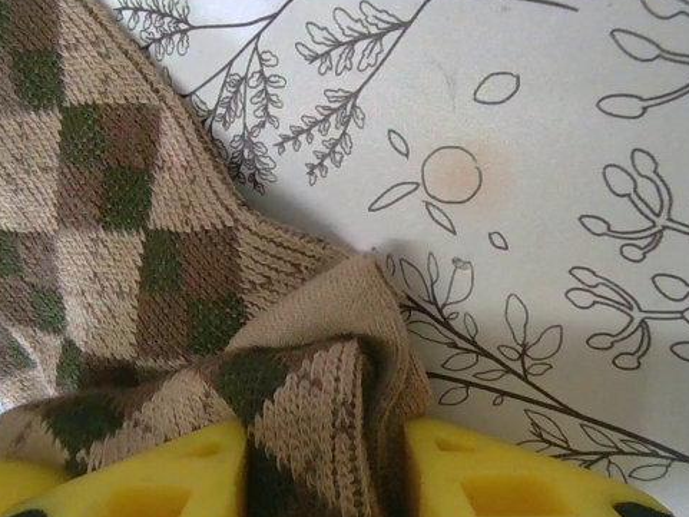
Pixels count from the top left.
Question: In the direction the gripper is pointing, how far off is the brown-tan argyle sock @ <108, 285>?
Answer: About 0.030m

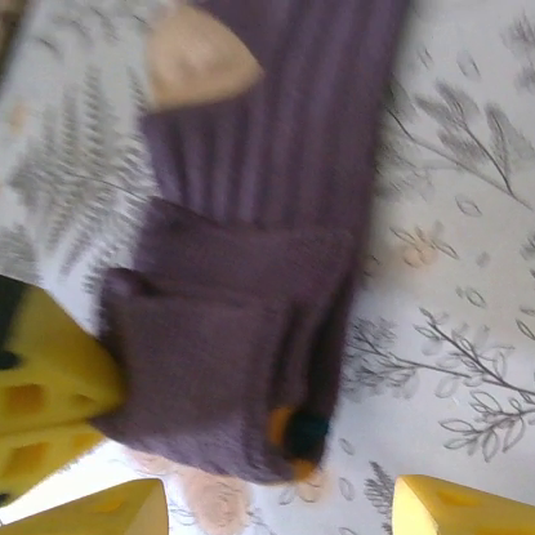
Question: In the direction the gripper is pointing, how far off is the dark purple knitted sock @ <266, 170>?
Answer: About 0.092m

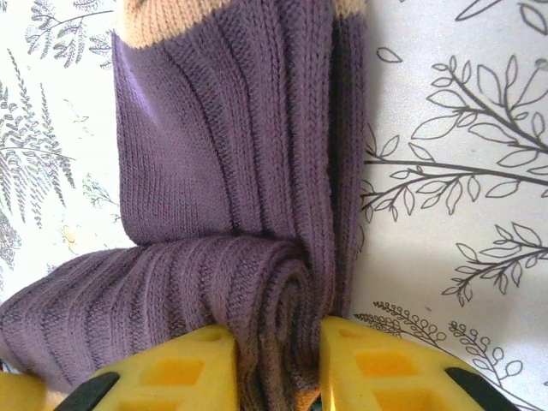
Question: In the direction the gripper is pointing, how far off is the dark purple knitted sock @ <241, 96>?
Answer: About 0.012m

